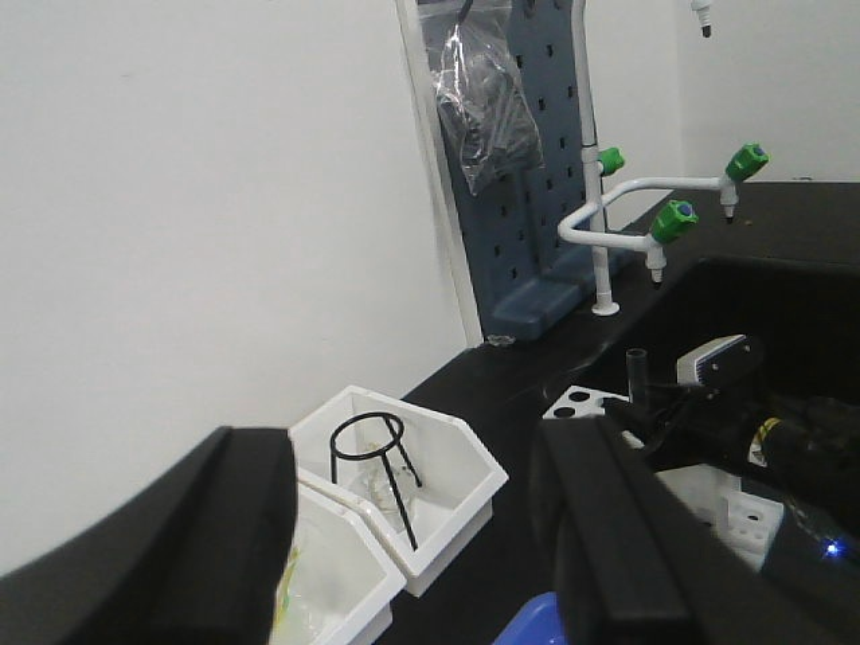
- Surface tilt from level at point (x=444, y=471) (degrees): 78
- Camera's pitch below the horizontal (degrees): 26
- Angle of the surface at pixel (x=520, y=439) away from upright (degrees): 90
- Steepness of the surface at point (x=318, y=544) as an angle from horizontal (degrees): 78
